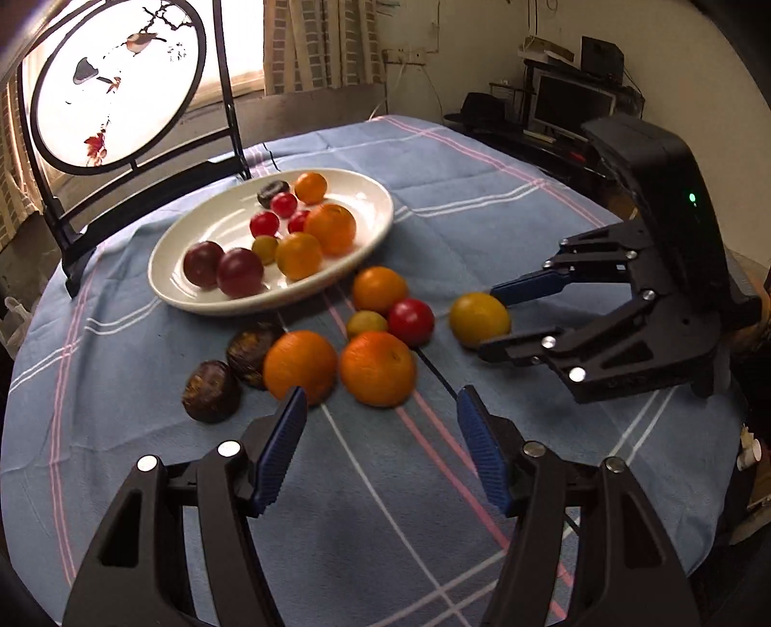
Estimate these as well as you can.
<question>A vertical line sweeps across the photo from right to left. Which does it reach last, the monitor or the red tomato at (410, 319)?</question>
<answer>the red tomato</answer>
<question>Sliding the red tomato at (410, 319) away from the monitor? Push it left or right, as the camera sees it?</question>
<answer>left</answer>
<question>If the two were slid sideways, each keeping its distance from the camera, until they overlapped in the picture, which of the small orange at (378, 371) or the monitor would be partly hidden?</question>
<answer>the monitor</answer>
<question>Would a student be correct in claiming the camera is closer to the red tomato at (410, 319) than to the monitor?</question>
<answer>yes</answer>
